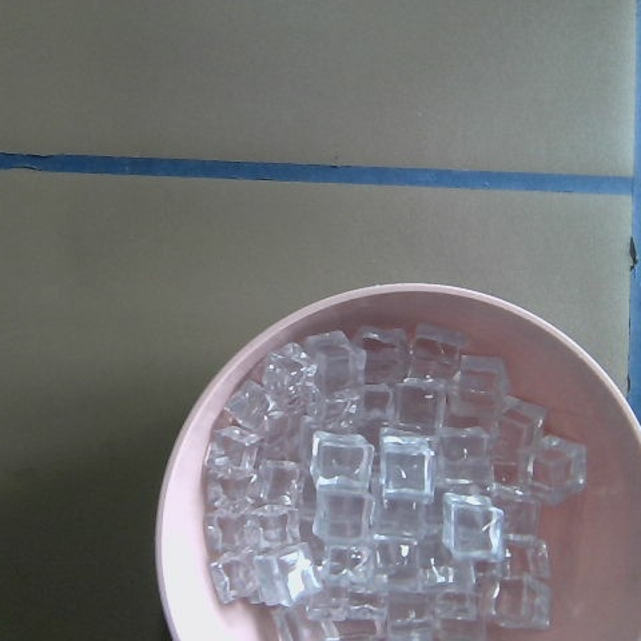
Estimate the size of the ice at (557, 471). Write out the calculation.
True size: about 3.0 cm
Edge pixels: (557, 437), (557, 502)
Apparent size = 502 - 437 = 65 px
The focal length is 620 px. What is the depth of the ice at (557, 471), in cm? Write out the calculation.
Distance = focal length * true size / apparent size = 620 * 3.0 / 65 = 28.6 cm
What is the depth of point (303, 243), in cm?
34.7
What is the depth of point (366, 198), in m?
0.348
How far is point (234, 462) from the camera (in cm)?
29.5
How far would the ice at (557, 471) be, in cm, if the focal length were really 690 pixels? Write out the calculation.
Distance = focal length * true size / apparent size = 690 * 3.0 / 65 = 31.8 cm
